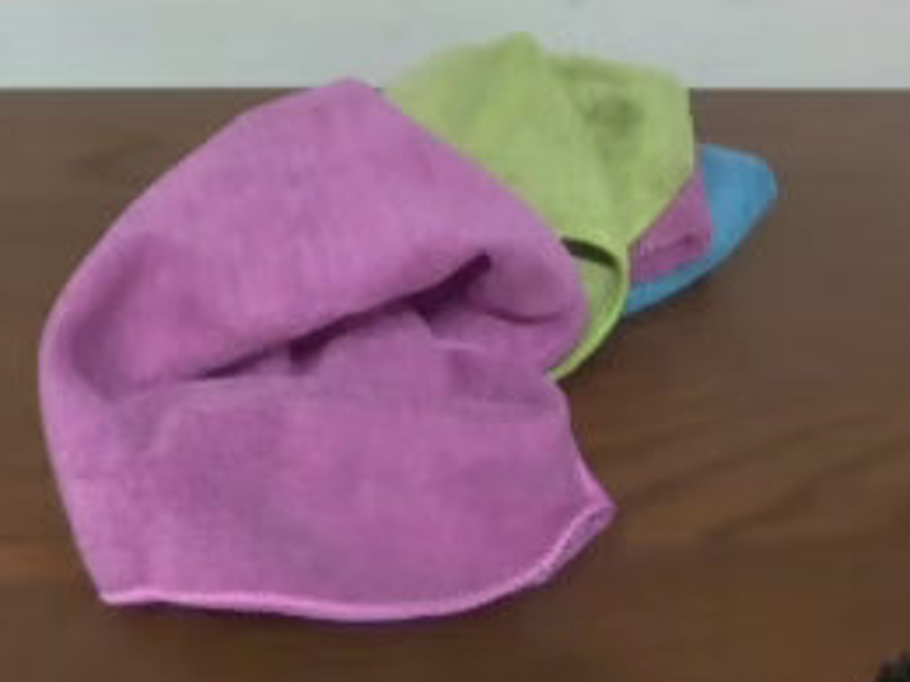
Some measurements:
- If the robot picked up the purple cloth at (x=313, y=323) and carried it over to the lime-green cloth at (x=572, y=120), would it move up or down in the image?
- Up.
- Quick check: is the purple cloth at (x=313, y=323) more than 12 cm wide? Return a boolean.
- True
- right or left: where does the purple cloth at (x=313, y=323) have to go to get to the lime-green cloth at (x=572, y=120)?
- Right.
